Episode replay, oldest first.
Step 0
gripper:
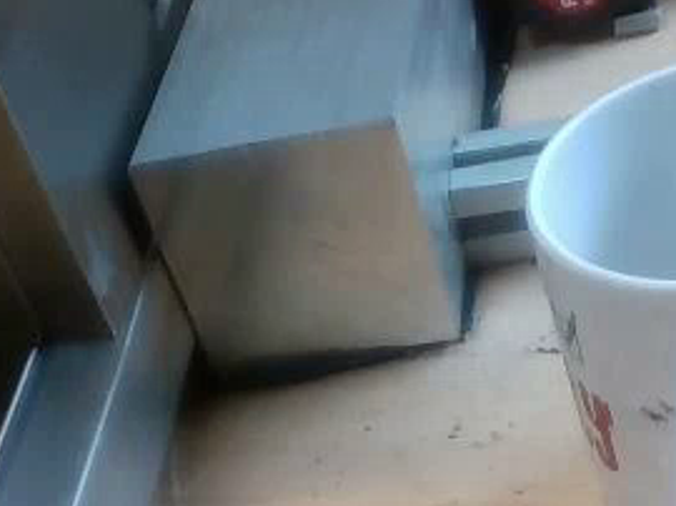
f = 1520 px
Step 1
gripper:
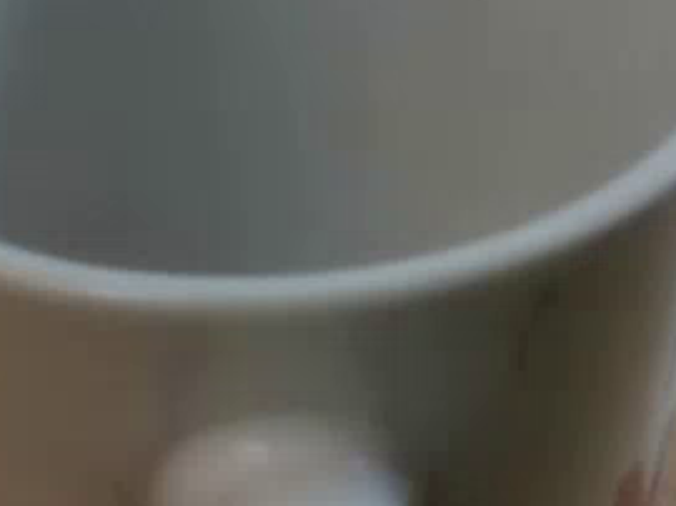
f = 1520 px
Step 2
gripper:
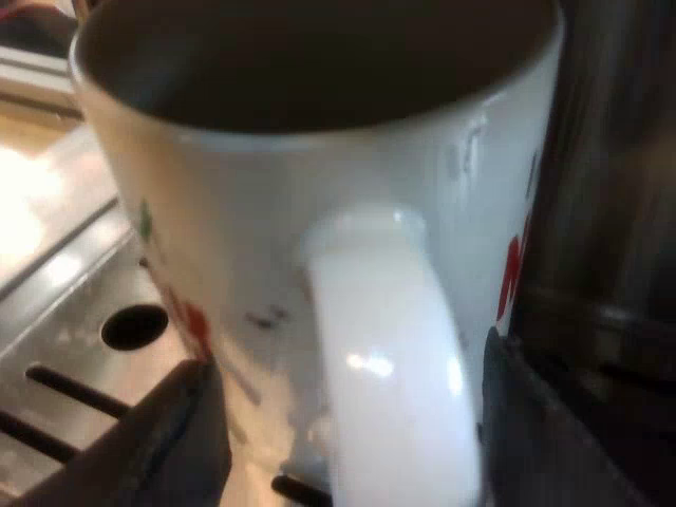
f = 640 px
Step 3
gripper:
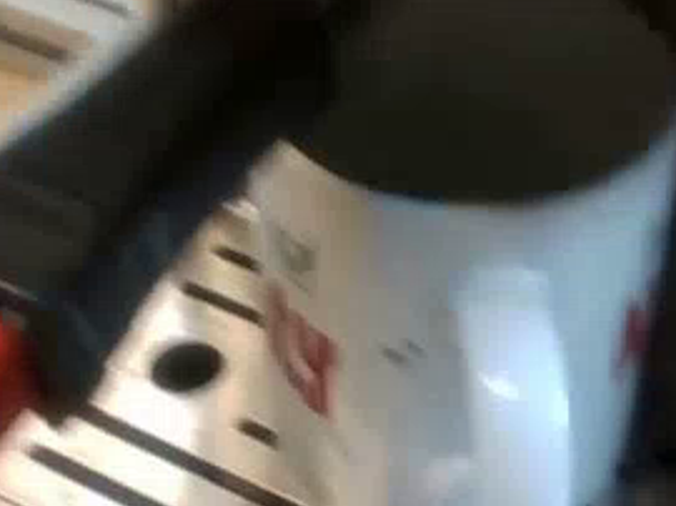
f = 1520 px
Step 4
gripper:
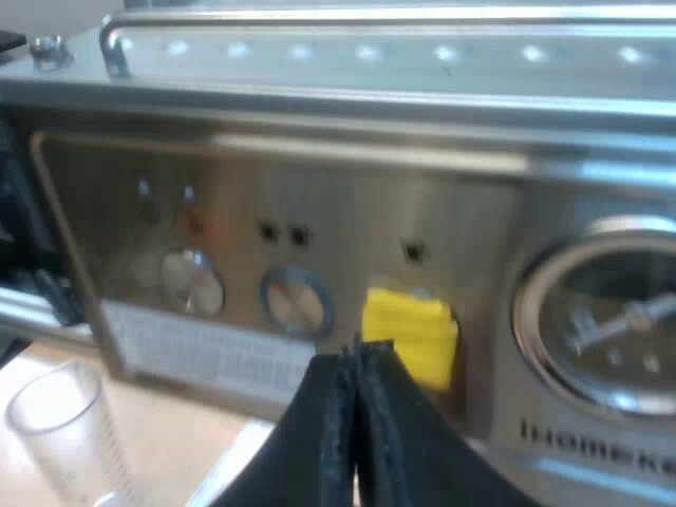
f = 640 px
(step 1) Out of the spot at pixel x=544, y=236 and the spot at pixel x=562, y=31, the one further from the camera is the spot at pixel x=562, y=31.
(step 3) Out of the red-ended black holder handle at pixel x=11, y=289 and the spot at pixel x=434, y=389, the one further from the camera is the spot at pixel x=434, y=389.
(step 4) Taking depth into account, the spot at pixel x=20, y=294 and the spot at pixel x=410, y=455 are 24.0 inches apart.
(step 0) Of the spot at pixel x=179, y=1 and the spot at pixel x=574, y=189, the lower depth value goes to the spot at pixel x=574, y=189.
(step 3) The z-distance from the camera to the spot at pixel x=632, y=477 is 13.5 inches.
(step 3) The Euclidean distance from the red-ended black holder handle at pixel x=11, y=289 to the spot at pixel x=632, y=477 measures 7.9 inches.
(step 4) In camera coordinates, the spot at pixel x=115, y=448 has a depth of 15.8 inches.
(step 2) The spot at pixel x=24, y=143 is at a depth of 13.9 inches.
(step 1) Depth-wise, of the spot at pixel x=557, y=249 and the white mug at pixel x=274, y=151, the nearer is the spot at pixel x=557, y=249.
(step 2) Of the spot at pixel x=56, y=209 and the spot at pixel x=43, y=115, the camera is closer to the spot at pixel x=56, y=209.
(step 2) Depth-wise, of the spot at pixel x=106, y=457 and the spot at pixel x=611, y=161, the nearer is the spot at pixel x=106, y=457.
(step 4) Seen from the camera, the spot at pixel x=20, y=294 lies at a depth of 23.8 inches.
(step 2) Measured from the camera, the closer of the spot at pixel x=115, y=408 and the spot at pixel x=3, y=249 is the spot at pixel x=115, y=408.
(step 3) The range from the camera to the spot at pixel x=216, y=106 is 8.4 inches.
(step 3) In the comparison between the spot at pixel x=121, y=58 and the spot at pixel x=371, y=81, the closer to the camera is the spot at pixel x=121, y=58.
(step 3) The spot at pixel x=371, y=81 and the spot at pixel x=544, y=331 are 2.4 inches apart.
